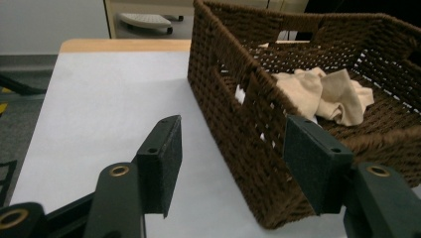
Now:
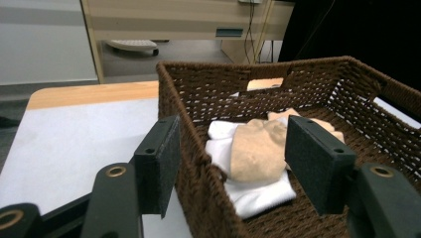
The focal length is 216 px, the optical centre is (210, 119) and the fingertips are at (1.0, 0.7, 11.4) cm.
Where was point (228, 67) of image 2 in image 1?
[262, 13]
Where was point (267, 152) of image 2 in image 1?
[298, 96]
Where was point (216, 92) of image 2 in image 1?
[247, 40]
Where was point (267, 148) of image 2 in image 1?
[298, 93]
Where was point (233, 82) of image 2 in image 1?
[264, 31]
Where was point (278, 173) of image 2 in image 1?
[309, 116]
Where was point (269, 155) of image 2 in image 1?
[300, 98]
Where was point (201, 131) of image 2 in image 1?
[228, 80]
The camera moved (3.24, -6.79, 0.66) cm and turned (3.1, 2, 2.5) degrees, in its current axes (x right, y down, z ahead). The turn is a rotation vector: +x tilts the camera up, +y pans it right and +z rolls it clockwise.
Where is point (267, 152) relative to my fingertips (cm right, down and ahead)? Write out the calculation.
Match in image 1: (298, 96)
Lens distortion: small
Corrected for the turn = (298, 96) rotated by (-3.1, -2, -2.5) degrees = (288, 104)
Parallax in y = 104 - 152 = -48 px
Pixels from centre = 104 - 119 = -15 px
Depth = (focal length * move down - pixels from centre * move ahead) / parallax = (216 * (-6.79) - (-15) * 0.66) / (-48) = (-1466.64 - (-9.9)) / (-48) = -1456.74 / (-48) = 30.3 cm
Right of the camera = (x - centre x) * depth / focal length = (267 - 210) * 30.3 / 216 = 8.0 cm
Down from the camera = (y - centre y) * depth / focal length = (152 - 119) * 30.3 / 216 = 4.6 cm
From the fingertips = (right, down, depth) - fingertips = (8.0, 4.6, 30.3) - (1.0, 0.7, 11.4) = (7.0, 3.9, 18.9) cm
Would closing now pinch that exact spot? no
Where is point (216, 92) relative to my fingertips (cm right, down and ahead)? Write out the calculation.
Match in image 1: (247, 40)
Lens distortion: small
Corrected for the turn = (247, 40) rotated by (-3.1, -2, -2.5) degrees = (236, 52)
Parallax in y = 52 - 92 = -40 px
Pixels from centre = 52 - 119 = -67 px
Depth = (focal length * move down - pixels from centre * move ahead) / parallax = (216 * (-6.79) - (-67) * 0.66) / (-40) = (-1466.64 - (-44.22)) / (-40) = -1422.42 / (-40) = 35.6 cm
Right of the camera = (x - centre x) * depth / focal length = (216 - 210) * 35.6 / 216 = 1.0 cm
Down from the camera = (y - centre y) * depth / focal length = (92 - 119) * 35.6 / 216 = -4.5 cm
From the fingertips = (right, down, depth) - fingertips = (1.0, -4.5, 35.6) - (1.0, 0.7, 11.4) = (0.0, -5.2, 24.2) cm
Would closing now pinch that exact spot? no
